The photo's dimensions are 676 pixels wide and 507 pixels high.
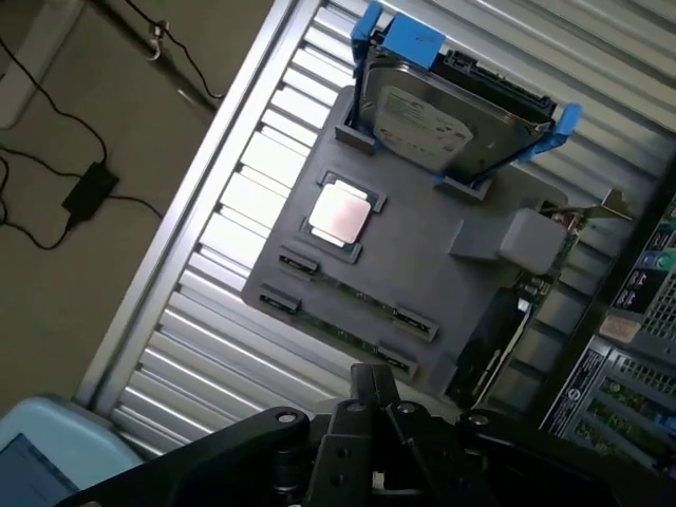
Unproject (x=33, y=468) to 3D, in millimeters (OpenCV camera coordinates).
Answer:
(-244, 169, 330)

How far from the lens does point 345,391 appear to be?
368 mm

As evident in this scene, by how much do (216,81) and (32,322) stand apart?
906 millimetres

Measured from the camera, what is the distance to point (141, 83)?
1.197m

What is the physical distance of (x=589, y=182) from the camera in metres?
0.360

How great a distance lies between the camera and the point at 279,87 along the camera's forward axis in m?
0.362

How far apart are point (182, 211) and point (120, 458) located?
0.208 m

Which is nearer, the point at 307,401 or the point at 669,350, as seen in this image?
the point at 669,350

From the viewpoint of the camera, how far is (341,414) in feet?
0.346

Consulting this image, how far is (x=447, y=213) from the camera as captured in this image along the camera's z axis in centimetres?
35.4

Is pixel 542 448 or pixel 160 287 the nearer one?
pixel 542 448

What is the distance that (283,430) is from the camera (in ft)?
0.321

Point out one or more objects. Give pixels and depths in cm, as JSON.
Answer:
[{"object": "grey holder", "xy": [423, 264], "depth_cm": 35.6}, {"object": "slatted table", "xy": [201, 317], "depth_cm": 37.0}, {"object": "upright hard drive", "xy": [449, 117], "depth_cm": 23.4}, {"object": "ram", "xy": [339, 334], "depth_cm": 36.2}, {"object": "square processor", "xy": [339, 213], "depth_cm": 34.1}]

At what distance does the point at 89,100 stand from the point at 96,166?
0.193 meters

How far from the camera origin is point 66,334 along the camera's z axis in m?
1.236

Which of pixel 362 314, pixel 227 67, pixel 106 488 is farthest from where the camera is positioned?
pixel 227 67

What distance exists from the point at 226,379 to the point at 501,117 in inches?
11.93

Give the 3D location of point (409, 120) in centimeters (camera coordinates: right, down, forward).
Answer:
(4.6, -8.8, 26.6)
